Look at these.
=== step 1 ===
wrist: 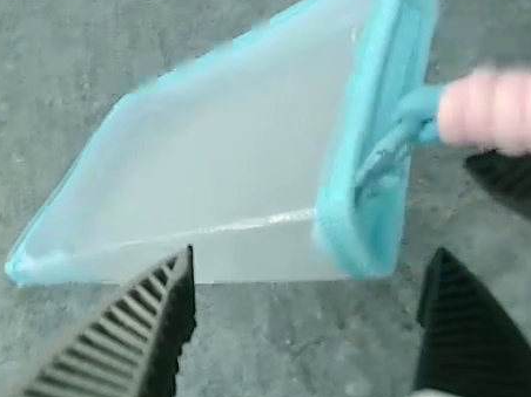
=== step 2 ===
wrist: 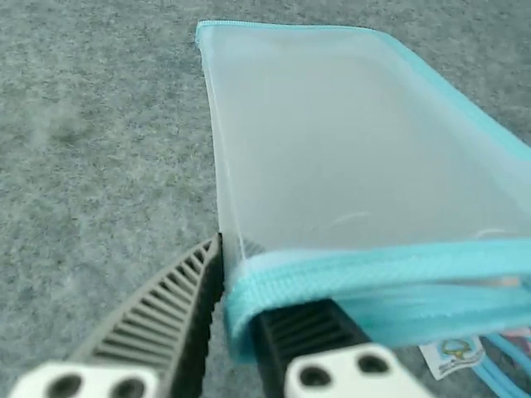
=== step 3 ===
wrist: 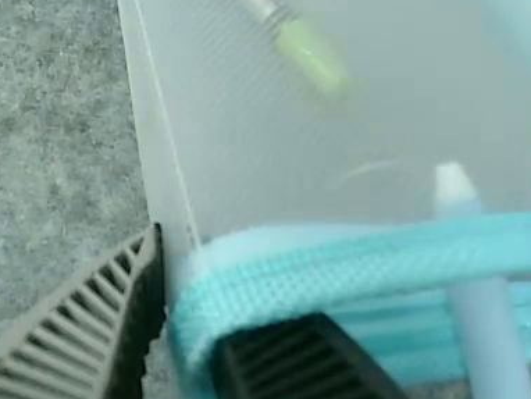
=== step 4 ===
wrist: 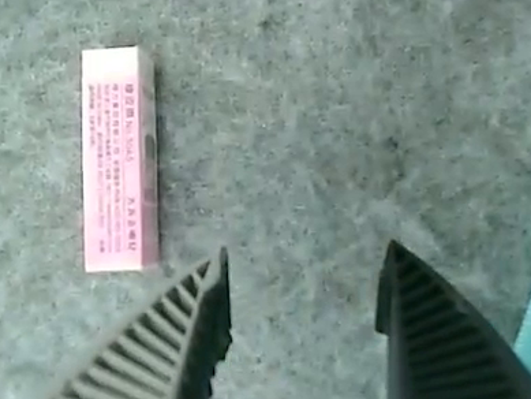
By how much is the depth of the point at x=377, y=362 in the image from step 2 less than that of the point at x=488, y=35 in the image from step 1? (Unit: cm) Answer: 19.8
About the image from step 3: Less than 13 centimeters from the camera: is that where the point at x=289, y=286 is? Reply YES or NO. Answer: YES
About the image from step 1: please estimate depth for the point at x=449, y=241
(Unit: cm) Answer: 24.6
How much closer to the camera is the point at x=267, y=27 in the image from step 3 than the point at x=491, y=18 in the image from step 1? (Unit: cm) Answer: 9.3
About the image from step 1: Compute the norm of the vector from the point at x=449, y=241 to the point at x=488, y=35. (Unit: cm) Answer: 11.1
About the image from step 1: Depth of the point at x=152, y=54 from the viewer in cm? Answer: 31.4
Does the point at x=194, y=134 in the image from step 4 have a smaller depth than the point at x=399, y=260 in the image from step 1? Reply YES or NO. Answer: YES
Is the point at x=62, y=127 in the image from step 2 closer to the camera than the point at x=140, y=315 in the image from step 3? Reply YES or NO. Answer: NO
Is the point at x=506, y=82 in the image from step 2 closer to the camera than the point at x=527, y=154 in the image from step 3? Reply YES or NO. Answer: NO
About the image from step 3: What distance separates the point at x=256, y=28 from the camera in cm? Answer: 18.1
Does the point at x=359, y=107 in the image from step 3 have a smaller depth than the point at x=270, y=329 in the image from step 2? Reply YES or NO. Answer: NO
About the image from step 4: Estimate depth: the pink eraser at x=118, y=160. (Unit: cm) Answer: 16.9
